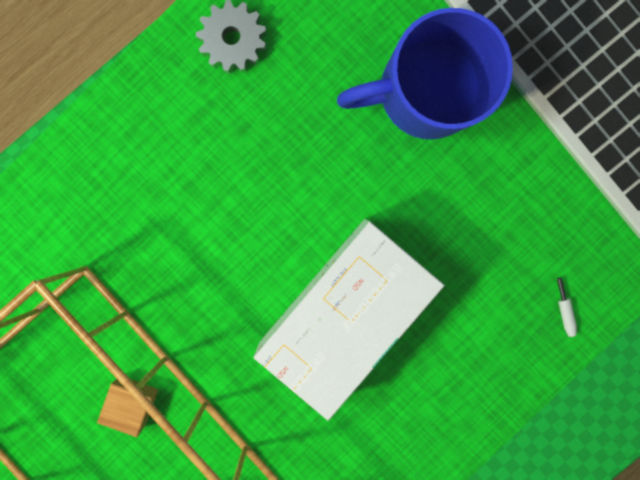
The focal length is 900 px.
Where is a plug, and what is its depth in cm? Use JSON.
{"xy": [566, 311], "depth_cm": 69.8}
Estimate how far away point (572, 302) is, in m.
0.706
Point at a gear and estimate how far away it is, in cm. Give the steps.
Location: (226, 25)
Edge pixels: (196, 37), (264, 37)
Apparent size = 264 − 196 = 68 px
Real size ≈ 5.2 cm
Depth = focal length × real size ÷ apparent size = 900 × 5.2 ÷ 68 = 68.8 cm
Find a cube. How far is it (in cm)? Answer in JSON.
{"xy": [125, 409], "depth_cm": 67.8}
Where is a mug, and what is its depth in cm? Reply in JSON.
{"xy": [440, 75], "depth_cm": 69.4}
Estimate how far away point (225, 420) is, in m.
0.706
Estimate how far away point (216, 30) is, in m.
0.676
